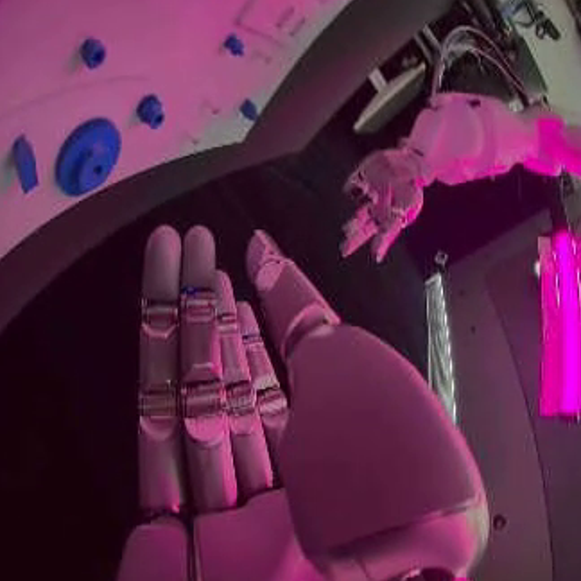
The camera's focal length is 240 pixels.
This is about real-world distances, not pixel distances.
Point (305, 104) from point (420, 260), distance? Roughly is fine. 2.7m
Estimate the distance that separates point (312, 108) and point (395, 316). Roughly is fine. 1.4m
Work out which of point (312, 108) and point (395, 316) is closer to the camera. point (312, 108)
